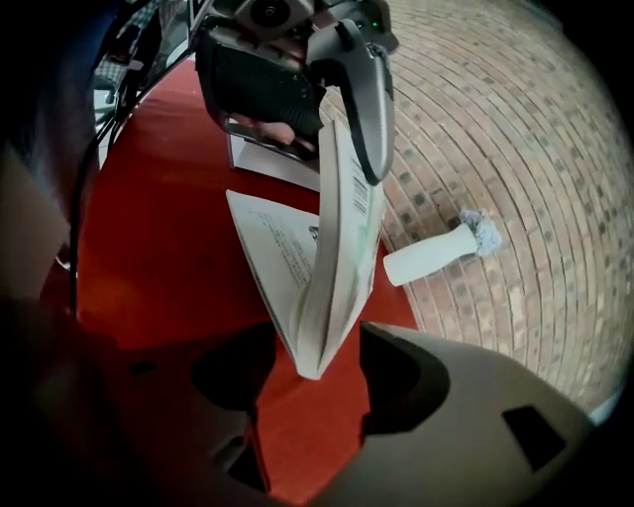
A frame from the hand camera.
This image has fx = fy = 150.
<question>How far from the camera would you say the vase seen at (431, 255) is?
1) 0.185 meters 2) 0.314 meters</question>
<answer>2) 0.314 meters</answer>
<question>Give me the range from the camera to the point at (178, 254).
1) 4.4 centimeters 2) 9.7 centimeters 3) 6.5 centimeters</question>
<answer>2) 9.7 centimeters</answer>
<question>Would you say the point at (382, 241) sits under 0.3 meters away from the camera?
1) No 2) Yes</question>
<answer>1) No</answer>
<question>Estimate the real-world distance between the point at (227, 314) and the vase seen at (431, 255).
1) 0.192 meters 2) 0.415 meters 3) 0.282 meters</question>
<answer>2) 0.415 meters</answer>
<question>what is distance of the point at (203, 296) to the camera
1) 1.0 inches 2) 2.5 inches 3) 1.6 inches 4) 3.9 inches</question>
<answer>4) 3.9 inches</answer>
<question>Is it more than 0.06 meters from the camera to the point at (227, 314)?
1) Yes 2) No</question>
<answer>1) Yes</answer>
